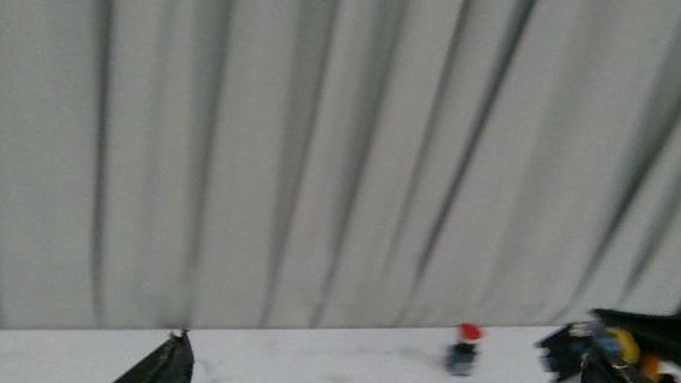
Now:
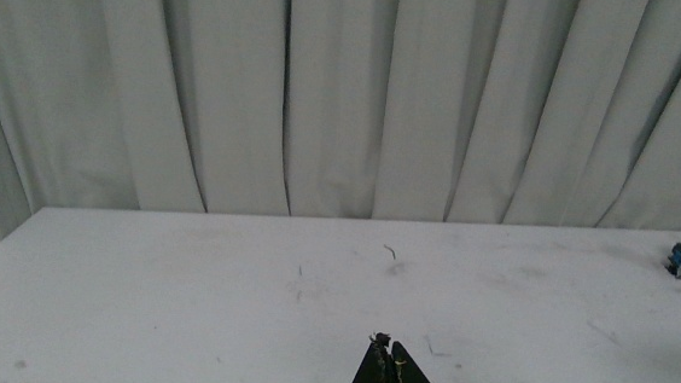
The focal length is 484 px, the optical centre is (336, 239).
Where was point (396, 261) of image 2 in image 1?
[211, 377]
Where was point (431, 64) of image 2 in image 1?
[243, 195]
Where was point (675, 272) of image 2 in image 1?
[451, 370]
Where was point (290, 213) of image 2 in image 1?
[101, 325]
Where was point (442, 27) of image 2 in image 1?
[253, 164]
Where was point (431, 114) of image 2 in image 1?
[245, 236]
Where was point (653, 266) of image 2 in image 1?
[435, 364]
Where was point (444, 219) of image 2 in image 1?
[260, 326]
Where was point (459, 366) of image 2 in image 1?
out of view
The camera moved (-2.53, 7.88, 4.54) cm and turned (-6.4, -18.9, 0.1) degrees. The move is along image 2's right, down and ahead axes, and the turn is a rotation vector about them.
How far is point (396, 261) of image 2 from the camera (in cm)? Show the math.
Match in image 1: (211, 377)
Lens distortion: small
Without the rotation = (211, 377) rotated by (6.4, 18.9, -0.1) degrees = (375, 317)
Disparity in y = 317 − 261 = 56 px
Pixels from centre = 317 − 239 = 78 px
Depth = (focal length × move down − pixels from centre × move ahead) ÷ disparity = (484 × 7.88 − 78 × 4.54) ÷ 56 = (3813.92 − 354.12) ÷ 56 = 3459.8 ÷ 56 = 61.8 cm
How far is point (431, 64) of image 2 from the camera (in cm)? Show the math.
Match in image 1: (243, 195)
Lens distortion: small
Without the rotation = (243, 195) rotated by (6.4, 18.9, -0.1) degrees = (404, 140)
Disparity in y = 140 − 64 = 76 px
Pixels from centre = 140 − 239 = -99 px
Depth = (focal length × move down − pixels from centre × move ahead) ÷ disparity = (484 × 7.88 − (-99) × 4.54) ÷ 76 = (3813.92 − (-449.46)) ÷ 76 = 4263.38 ÷ 76 = 56.1 cm
